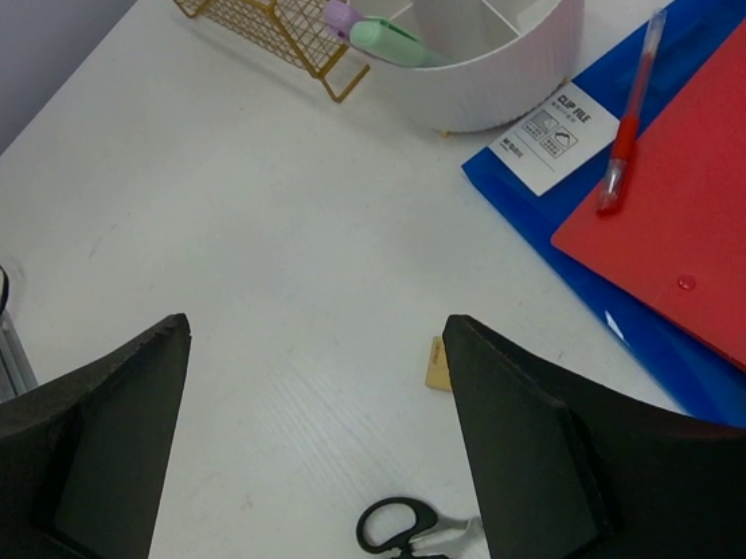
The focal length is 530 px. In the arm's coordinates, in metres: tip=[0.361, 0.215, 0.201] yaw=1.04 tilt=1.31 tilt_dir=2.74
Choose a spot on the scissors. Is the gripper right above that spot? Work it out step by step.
Scissors: pixel (430, 523)
Where the gripper would land: (463, 419)
Gap right in the picture ≈ -0.025 m
Gap up in the picture ≈ -0.058 m
Picture right, in the arm's axes = (cos(yaw), sin(yaw)) = (cos(1.04), sin(1.04)) = (0.506, 0.862)
Picture up, in the arm's axes = (-sin(yaw), cos(yaw)) = (-0.862, 0.506)
Move = gap right × picture right + gap up × picture up = -0.025 × (0.506, 0.862) + (-0.058) × (-0.862, 0.506) = (0.037, -0.051) m
Target = tip + move = (0.361, 0.215) + (0.037, -0.051) = (0.398, 0.164) m
Length of the move = √(0.037² + (-0.051)²) = 0.063 m
Lined up (within 0.02 m)? 0.063 ≥ 0.02, so no
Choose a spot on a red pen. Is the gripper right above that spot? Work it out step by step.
Red pen: pixel (613, 194)
Where the gripper would land: (463, 419)
Gap right in the picture ≈ 0.108 m
Gap up in the picture ≈ 0.122 m
Picture right, in the arm's axes = (cos(yaw), sin(yaw)) = (cos(1.04), sin(1.04)) = (0.506, 0.862)
Picture up, in the arm's axes = (-sin(yaw), cos(yaw)) = (-0.862, 0.506)
Move = gap right × picture right + gap up × picture up = 0.108 × (0.506, 0.862) + 0.122 × (-0.862, 0.506) = (-0.051, 0.155) m
Target = tip + move = (0.361, 0.215) + (-0.051, 0.155) = (0.310, 0.370) m
Length of the move = √((-0.051)² + 0.155²) = 0.163 m
Lined up (within 0.02 m)? 0.163 ≥ 0.02, so no
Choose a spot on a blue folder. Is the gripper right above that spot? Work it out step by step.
Blue folder: pixel (706, 384)
Where the gripper would land: (463, 419)
Gap right in the picture ≈ 0.129 m
Gap up in the picture ≈ 0.009 m
Picture right, in the arm's axes = (cos(yaw), sin(yaw)) = (cos(1.04), sin(1.04)) = (0.506, 0.862)
Picture up, in the arm's axes = (-sin(yaw), cos(yaw)) = (-0.862, 0.506)
Move = gap right × picture right + gap up × picture up = 0.129 × (0.506, 0.862) + 0.009 × (-0.862, 0.506) = (0.058, 0.116) m
Target = tip + move = (0.361, 0.215) + (0.058, 0.116) = (0.419, 0.331) m
Length of the move = √(0.058² + 0.116²) = 0.130 m
Lined up (within 0.02 m)? 0.130 ≥ 0.02, so no
